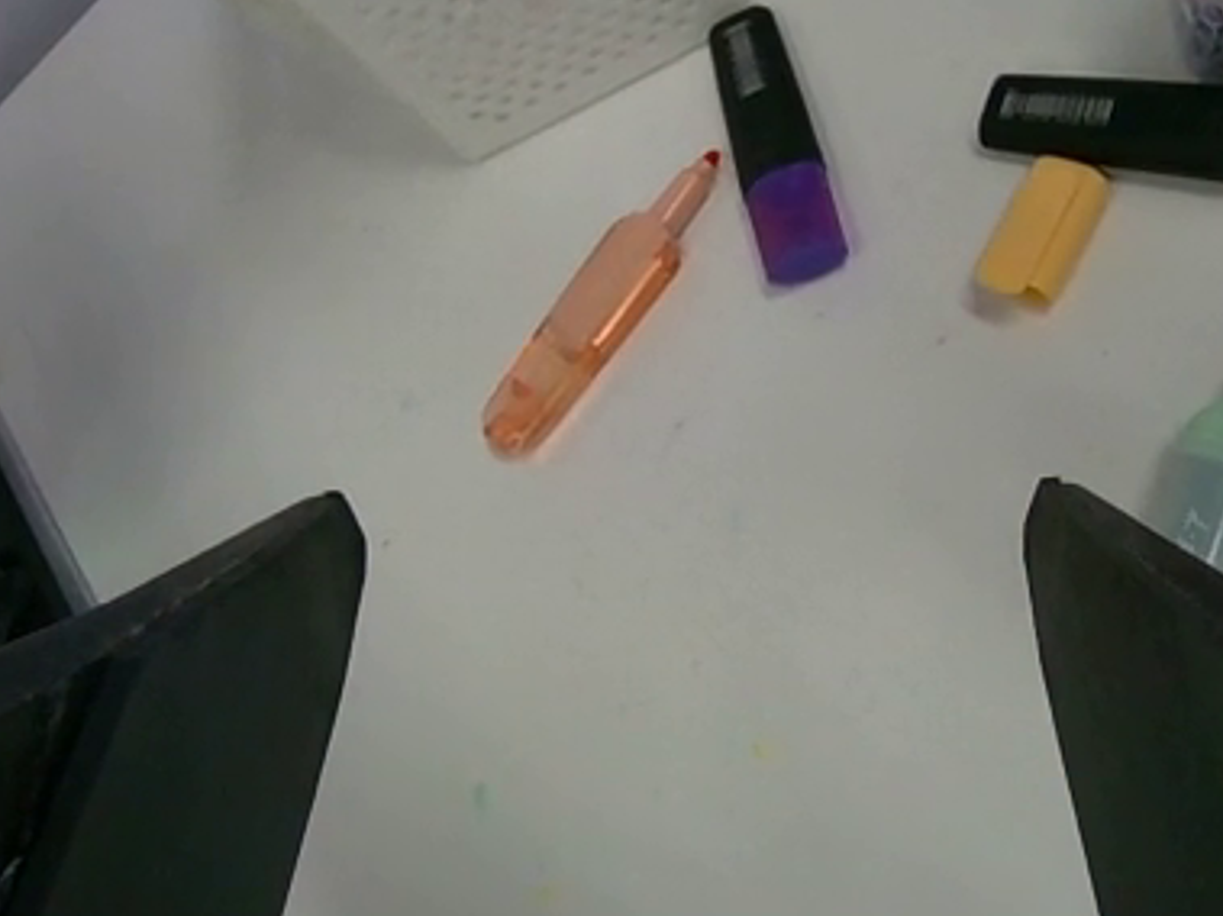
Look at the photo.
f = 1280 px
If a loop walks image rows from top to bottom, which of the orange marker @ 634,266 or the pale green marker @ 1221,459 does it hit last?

The pale green marker.

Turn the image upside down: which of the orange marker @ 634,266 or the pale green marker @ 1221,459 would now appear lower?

The orange marker.

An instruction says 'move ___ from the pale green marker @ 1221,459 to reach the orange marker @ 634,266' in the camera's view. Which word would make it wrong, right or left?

Right.

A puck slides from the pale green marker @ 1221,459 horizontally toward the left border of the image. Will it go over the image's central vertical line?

Yes.

